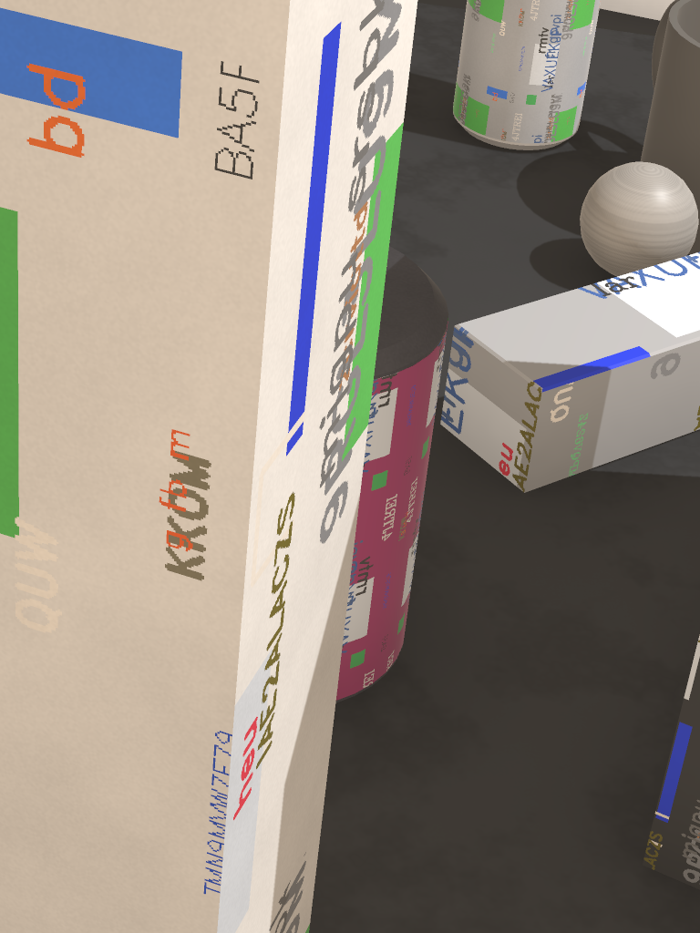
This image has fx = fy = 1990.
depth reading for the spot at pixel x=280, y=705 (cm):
34.8
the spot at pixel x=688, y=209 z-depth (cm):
71.3
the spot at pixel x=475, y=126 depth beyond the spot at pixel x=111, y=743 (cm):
48.1
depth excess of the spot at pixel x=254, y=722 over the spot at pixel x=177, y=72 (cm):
7.2
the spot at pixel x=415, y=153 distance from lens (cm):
80.5
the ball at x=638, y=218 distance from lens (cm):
70.6
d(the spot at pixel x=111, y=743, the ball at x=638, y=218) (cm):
42.1
